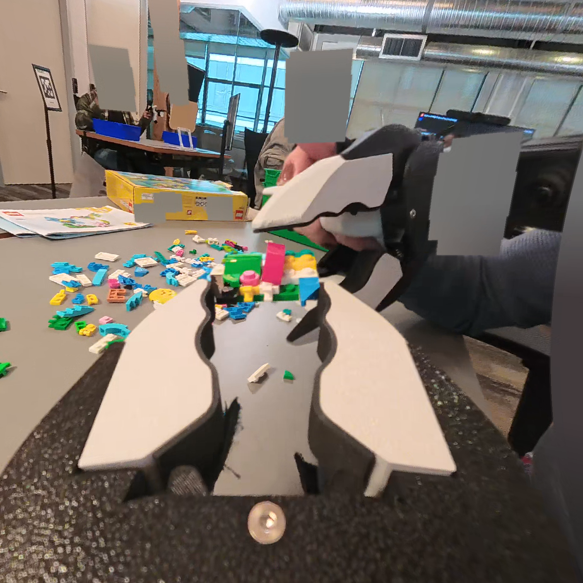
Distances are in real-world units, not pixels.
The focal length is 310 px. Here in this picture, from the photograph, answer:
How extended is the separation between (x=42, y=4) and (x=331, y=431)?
4967 mm

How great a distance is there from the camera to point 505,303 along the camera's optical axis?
1.205 ft

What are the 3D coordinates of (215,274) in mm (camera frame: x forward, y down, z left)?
(134, -7, 34)

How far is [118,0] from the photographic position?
12.588ft

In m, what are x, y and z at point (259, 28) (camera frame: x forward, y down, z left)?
(4.787, -3.865, 0.520)

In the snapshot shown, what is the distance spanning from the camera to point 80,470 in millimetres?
55

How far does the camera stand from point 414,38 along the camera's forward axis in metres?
5.367

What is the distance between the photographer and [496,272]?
1.191 ft

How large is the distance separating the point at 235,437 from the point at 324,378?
0.452 ft

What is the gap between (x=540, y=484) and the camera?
0.271 m

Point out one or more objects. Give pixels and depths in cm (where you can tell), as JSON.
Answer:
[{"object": "small multicoloured lego build", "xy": [253, 280], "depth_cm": 12.5}, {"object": "pink brick", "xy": [274, 260], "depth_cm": 12.9}, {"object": "booklet", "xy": [60, 220], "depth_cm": 46.8}, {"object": "yellow box", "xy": [173, 195]}]

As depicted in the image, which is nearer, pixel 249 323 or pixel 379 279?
pixel 379 279

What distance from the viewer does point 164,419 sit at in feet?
0.216

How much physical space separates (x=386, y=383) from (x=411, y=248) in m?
0.148

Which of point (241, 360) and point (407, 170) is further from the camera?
point (241, 360)

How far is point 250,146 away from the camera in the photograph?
2.311 metres

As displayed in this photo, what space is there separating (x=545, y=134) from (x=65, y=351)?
7.147 m

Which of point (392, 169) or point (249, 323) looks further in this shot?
point (249, 323)
